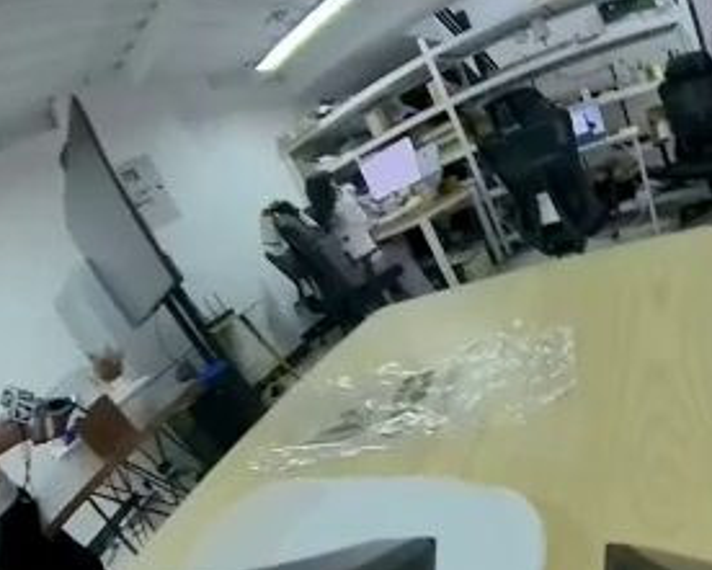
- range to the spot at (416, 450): 31 centimetres.
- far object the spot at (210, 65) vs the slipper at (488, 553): The spot at (210, 65).
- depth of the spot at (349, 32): 381 centimetres.
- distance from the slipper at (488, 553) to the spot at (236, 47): 454 centimetres.
